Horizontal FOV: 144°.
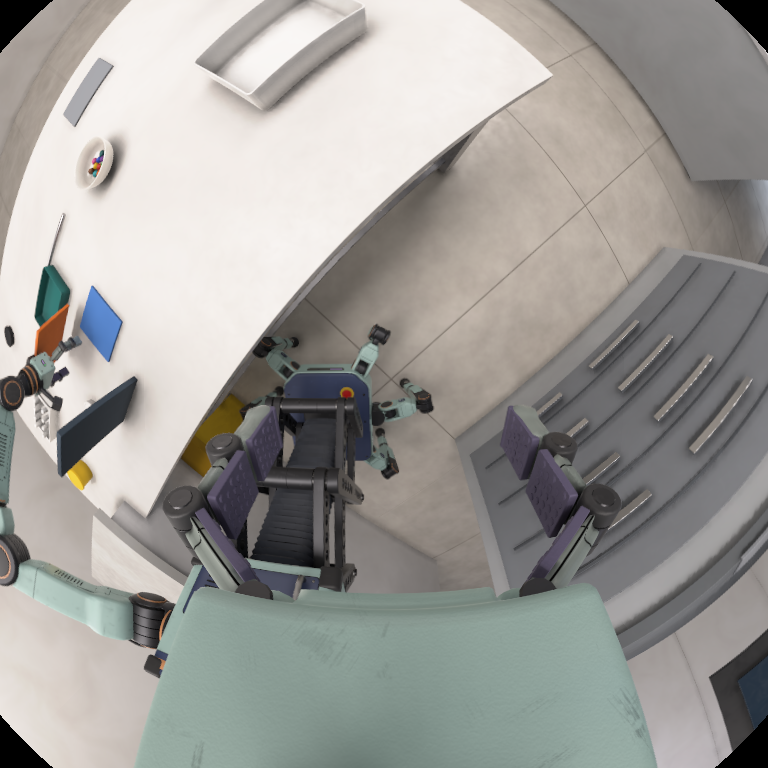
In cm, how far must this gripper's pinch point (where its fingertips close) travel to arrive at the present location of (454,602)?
9.6

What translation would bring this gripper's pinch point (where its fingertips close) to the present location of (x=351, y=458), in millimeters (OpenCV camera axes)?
(-112, 229, 859)

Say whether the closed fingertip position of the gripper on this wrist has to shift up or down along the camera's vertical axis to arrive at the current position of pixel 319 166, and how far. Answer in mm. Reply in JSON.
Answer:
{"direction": "up", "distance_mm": 354}

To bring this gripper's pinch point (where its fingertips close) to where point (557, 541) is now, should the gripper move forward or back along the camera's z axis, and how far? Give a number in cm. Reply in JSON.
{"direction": "back", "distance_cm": 7.4}

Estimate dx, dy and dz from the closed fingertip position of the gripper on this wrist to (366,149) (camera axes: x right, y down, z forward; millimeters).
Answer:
(-30, -376, 230)

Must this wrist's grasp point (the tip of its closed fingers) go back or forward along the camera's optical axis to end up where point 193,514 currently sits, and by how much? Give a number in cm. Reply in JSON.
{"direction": "back", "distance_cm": 6.5}

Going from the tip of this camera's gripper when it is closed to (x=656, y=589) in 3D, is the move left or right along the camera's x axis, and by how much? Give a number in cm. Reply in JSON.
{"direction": "right", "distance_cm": 60.6}

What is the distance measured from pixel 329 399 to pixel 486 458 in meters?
0.724

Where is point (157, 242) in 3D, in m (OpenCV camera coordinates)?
(-0.426, -0.266, 0.421)

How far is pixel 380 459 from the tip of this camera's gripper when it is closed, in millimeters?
1108

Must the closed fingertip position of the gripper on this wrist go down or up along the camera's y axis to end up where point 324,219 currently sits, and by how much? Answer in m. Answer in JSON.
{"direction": "up", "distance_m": 0.273}

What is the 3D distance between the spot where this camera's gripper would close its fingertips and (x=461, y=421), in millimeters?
1350

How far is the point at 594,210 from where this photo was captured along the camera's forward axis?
978 mm

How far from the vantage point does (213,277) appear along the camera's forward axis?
1.490 ft

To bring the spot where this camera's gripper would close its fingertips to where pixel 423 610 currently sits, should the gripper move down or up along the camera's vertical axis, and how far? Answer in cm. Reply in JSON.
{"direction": "down", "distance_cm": 1.8}

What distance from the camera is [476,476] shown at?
45.78 inches

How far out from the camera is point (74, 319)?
0.477 metres

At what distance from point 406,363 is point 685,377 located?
3.591 feet

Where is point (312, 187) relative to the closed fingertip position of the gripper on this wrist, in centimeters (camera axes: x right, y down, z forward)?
(-11.4, -32.3, 25.7)

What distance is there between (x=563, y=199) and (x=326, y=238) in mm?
1157
